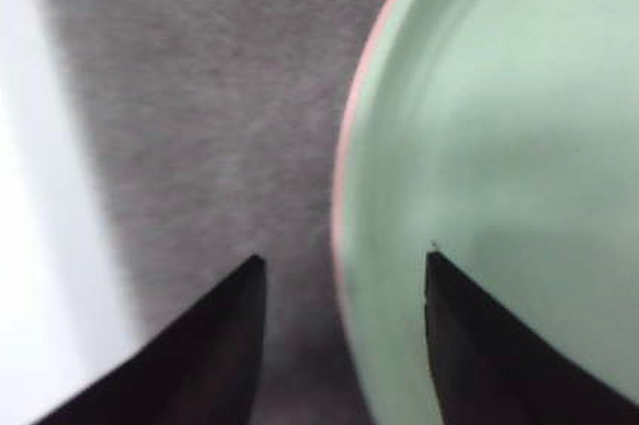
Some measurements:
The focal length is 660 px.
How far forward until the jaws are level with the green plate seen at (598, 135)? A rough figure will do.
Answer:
~6 cm
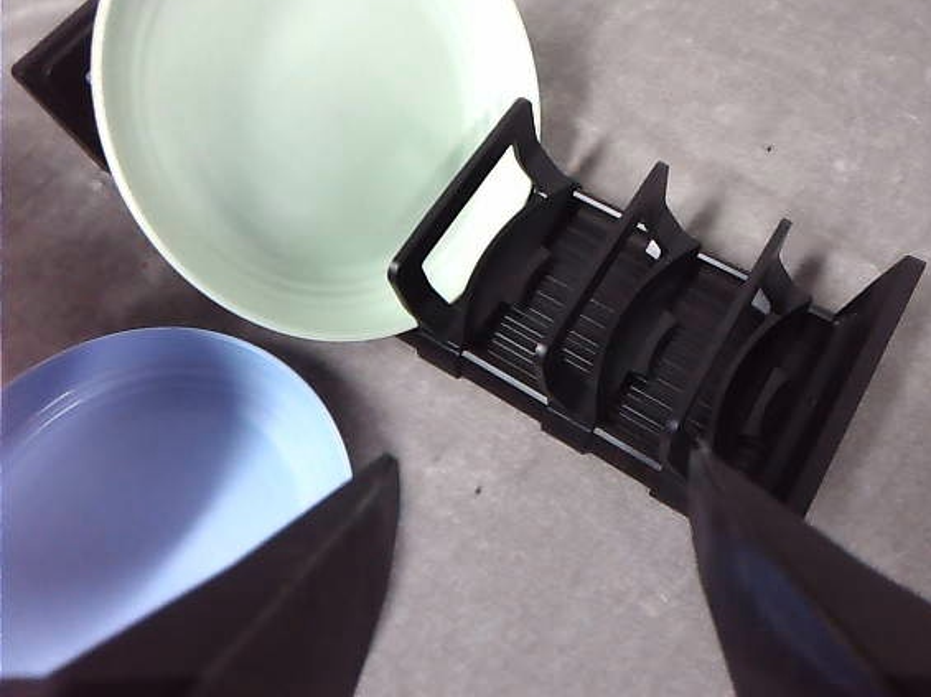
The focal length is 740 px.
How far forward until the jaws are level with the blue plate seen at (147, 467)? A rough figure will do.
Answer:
~18 cm
